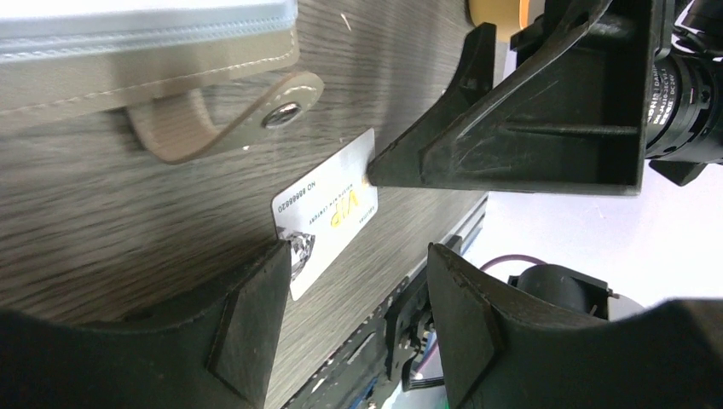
For the point at (329, 171) and the point at (639, 121), which is farther from the camera?
=> point at (329, 171)
The point at (639, 121) from the point at (720, 215), distance in centimeters? Roughly is fine. Number only.
=> 52
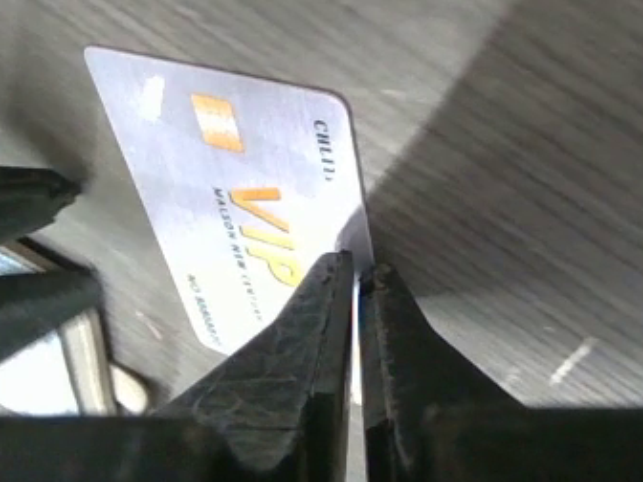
For the point at (35, 339) and the point at (119, 461), which is farther from the camera?
=> point at (35, 339)
The point at (58, 96) from the point at (35, 339), distance in centimeters? Roughly is fine. Number only.
=> 5
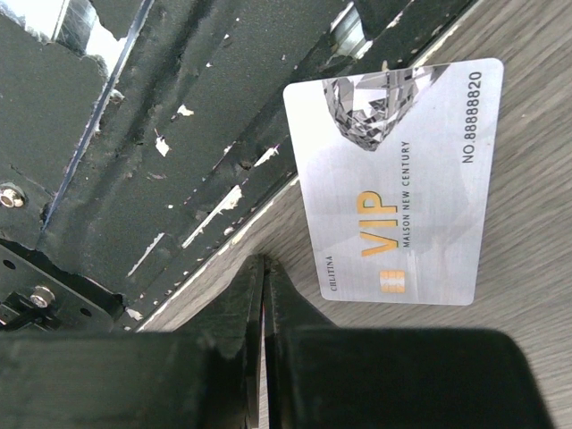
For the point at (329, 101) and the point at (393, 243), which is farther from the camera?
=> point at (393, 243)
The point at (50, 305) from the point at (329, 101), distance in centimeters? Roughly is fine. Number only.
=> 17
